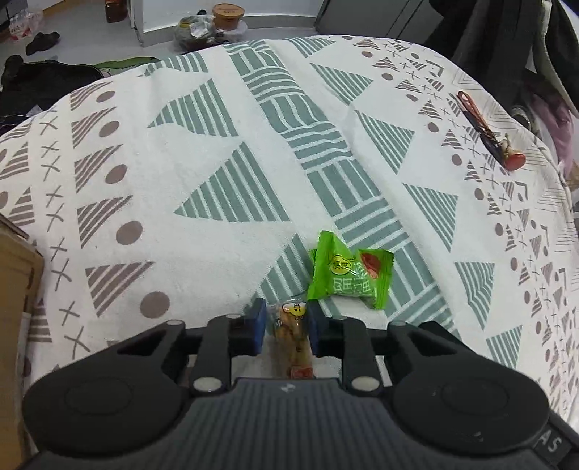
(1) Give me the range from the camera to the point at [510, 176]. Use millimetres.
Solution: 289
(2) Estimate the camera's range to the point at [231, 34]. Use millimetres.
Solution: 836
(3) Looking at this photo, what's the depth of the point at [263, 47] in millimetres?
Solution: 243
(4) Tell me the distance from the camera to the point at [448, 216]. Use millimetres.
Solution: 219
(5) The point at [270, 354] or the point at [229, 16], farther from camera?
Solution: point at [229, 16]
